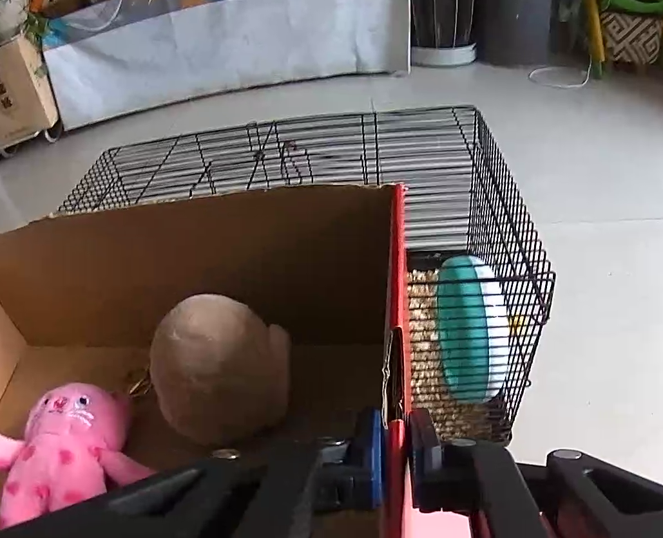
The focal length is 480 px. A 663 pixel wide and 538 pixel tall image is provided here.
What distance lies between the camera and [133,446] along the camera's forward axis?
23.7cm

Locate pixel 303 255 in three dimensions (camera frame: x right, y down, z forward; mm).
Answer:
(-14, -7, 239)

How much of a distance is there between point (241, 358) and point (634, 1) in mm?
1655

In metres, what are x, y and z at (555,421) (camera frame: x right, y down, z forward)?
(0.265, 0.181, 0.507)

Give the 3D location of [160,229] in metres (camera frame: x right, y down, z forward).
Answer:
(-0.089, -0.021, 0.239)

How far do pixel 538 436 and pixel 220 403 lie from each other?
0.423m

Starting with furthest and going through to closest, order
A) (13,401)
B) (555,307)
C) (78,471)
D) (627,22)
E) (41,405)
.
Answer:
(627,22) → (555,307) → (13,401) → (41,405) → (78,471)

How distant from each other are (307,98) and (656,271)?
1029mm

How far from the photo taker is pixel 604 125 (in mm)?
1067

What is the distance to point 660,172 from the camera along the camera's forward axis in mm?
883

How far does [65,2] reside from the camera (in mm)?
1266

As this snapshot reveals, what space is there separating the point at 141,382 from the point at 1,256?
130 mm

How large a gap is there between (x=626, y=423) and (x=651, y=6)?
143.7 centimetres

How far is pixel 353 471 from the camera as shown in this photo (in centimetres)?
9.0

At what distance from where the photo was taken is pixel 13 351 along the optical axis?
297mm

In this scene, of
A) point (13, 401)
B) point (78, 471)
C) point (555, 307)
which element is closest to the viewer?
point (78, 471)

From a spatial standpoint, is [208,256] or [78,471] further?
[208,256]

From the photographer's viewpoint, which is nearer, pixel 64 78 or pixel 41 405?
pixel 41 405

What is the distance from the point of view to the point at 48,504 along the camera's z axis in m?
0.176

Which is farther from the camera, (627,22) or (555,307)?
(627,22)

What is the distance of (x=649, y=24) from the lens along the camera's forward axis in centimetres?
121.6

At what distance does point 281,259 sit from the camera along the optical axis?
0.242 meters

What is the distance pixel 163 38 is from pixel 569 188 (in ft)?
4.073
